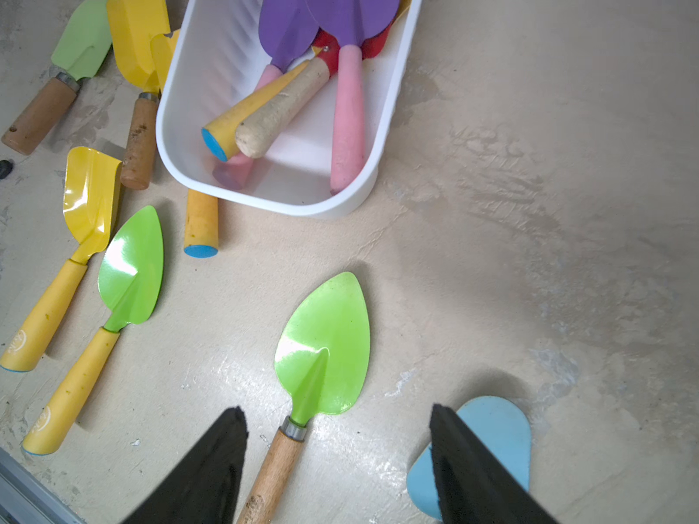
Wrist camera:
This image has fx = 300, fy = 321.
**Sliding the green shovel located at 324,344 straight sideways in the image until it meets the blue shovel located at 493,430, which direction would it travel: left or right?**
Right

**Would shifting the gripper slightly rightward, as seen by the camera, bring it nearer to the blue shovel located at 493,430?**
Yes

